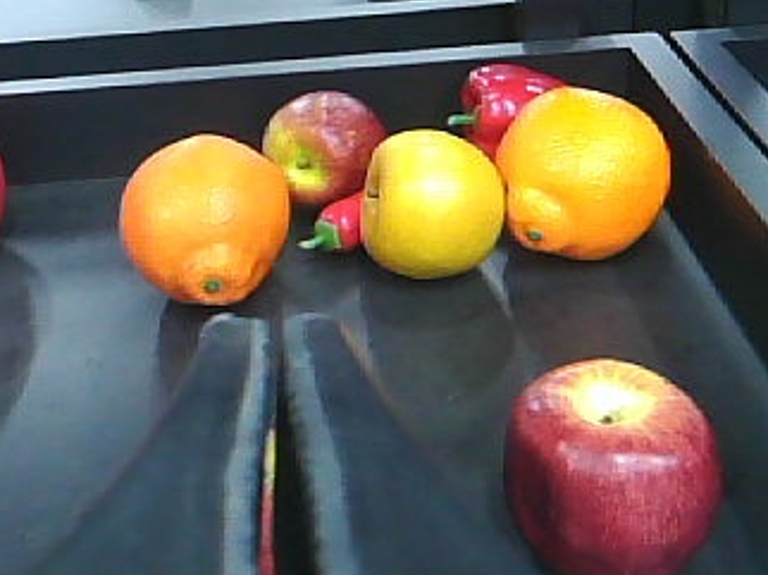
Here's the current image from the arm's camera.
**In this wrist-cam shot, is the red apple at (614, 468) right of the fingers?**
yes

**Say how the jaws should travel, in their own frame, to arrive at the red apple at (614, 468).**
4.9in right; 8.0in down; 9.9in forward

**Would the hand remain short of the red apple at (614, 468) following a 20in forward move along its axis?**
no

